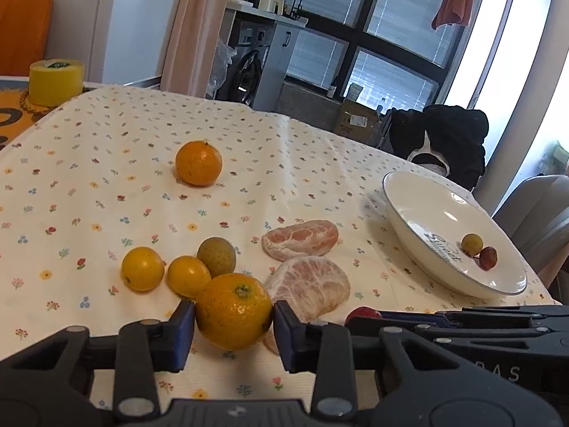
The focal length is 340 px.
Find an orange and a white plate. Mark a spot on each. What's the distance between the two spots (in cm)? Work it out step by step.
Orange: pixel (233, 306), depth ≈ 13.7 cm
White plate: pixel (430, 218), depth ≈ 36.4 cm
Difference across the image ≈ 24.1 cm
Depth difference = 36.4 − 13.7 = 22.7 cm
Straight-line distance = √(difference across the image² + depth difference²) = √(24.1² + 22.7²) = 33.1 cm
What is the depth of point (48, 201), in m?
0.23
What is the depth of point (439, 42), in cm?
204.5
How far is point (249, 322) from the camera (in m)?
0.14
